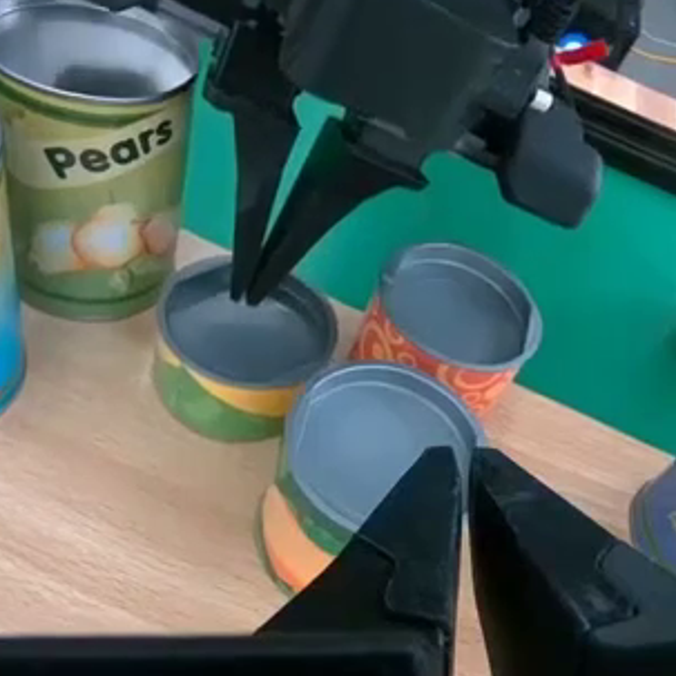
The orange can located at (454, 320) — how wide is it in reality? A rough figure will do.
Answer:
Approximately 6 centimeters.
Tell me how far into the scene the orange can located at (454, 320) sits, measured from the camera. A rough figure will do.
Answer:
Depth: 27 centimeters.
